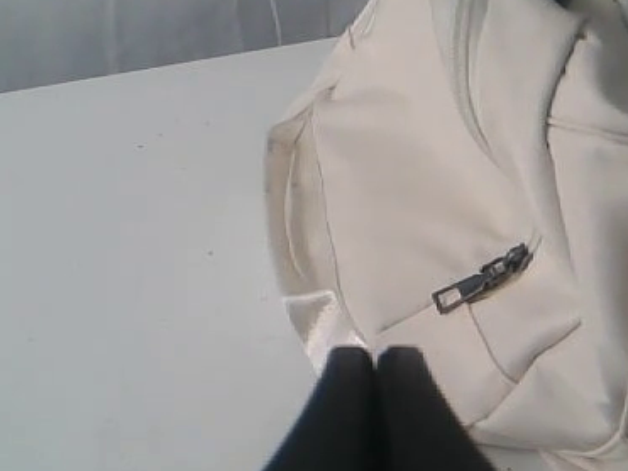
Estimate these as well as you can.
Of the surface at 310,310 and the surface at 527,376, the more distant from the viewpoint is the surface at 310,310.
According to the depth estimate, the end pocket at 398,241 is 0.357 meters from the camera.
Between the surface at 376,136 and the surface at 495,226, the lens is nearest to the surface at 495,226.
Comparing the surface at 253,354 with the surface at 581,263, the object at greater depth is the surface at 253,354.
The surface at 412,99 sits 0.396 meters from the camera.
